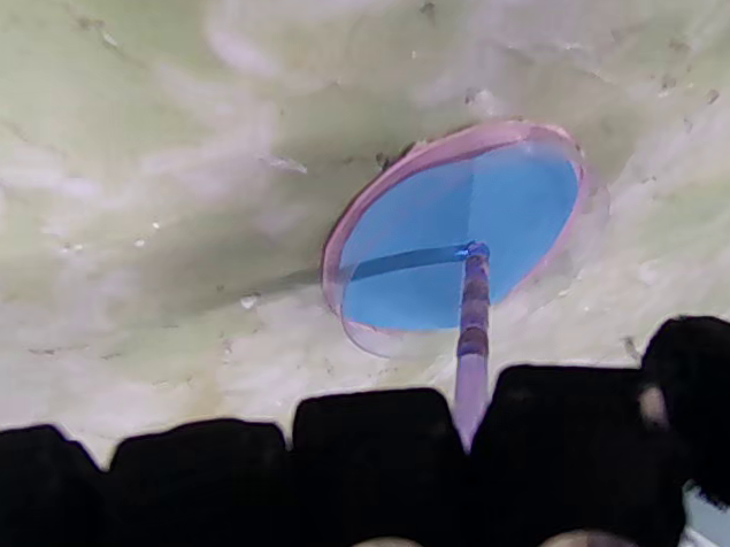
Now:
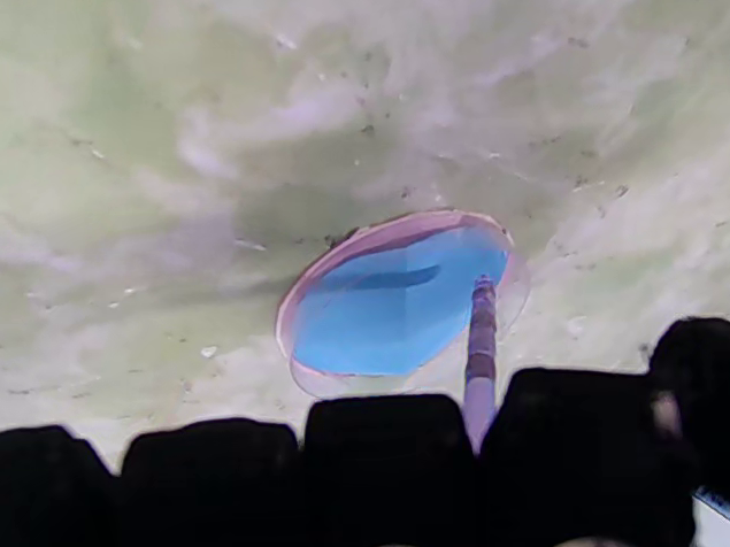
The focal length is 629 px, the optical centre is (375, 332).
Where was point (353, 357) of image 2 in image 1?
[407, 308]
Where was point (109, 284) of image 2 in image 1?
[134, 216]
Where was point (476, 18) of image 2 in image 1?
out of view
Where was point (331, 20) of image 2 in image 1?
out of view
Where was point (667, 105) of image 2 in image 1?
out of view
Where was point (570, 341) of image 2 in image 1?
[642, 290]
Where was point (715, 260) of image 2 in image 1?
out of view
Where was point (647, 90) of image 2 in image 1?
out of view
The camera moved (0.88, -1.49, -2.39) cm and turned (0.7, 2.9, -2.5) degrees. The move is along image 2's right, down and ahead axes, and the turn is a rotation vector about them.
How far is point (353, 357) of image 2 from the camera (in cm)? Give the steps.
Same point in image 1: (407, 308)
Lens distortion: small
With the camera's turn undone = (407, 308) rotated by (-0.7, -2.9, 2.5) degrees = (376, 316)
Disparity in y = 316 − 357 = -41 px
Pixels from centre = 316 − 332 = -16 px
Depth = (focal length × move down − pixels from centre × move ahead) ÷ disparity = (629 × (-1.49) − (-16) × (-2.39)) ÷ (-41) = (-937.21 − 38.24) ÷ (-41) = -975.45 ÷ (-41) = 23.8 cm
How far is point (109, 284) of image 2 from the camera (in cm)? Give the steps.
Same point in image 1: (134, 216)
Lens distortion: small
With the camera's turn undone = (134, 216) rotated by (-0.7, -2.9, 2.5) degrees = (103, 210)
Disparity in y = 210 − 284 = -74 px
Pixels from centre = 210 − 332 = -122 px
Depth = (focal length × move down − pixels from centre × move ahead) ÷ disparity = (629 × (-1.49) − (-122) × (-2.39)) ÷ (-74) = (-937.21 − 291.58) ÷ (-74) = -1228.79 ÷ (-74) = 16.6 cm
